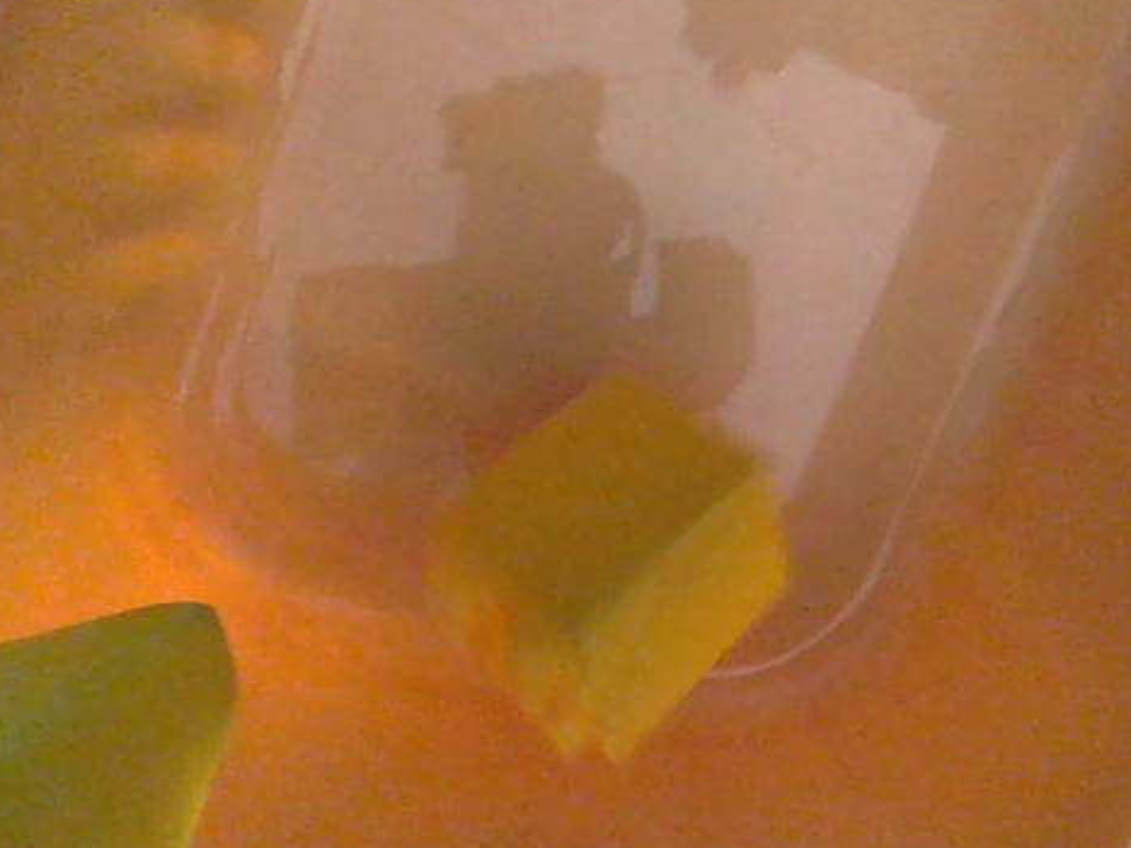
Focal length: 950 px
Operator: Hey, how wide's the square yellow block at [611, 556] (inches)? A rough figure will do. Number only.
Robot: 2
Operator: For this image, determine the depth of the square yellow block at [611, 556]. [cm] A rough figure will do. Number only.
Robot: 13
